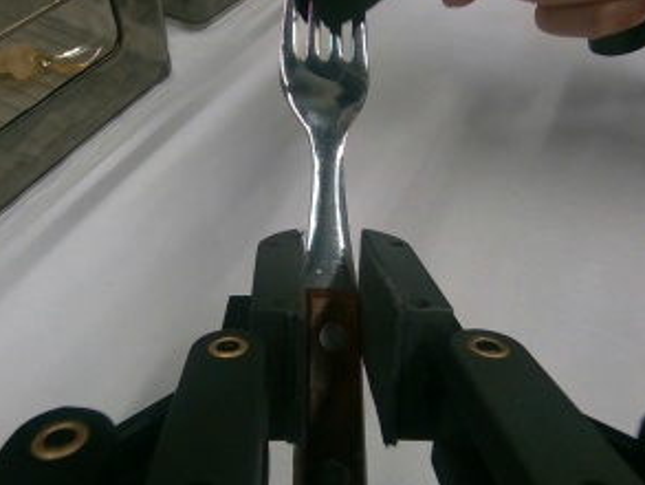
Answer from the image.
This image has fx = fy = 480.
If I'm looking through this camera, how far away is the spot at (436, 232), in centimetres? 21 centimetres.
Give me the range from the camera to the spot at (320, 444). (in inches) 3 inches.
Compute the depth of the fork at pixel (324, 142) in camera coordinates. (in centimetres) 11 centimetres.
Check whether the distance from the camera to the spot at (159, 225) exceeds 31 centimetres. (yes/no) No.
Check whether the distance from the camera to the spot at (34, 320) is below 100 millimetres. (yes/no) No.
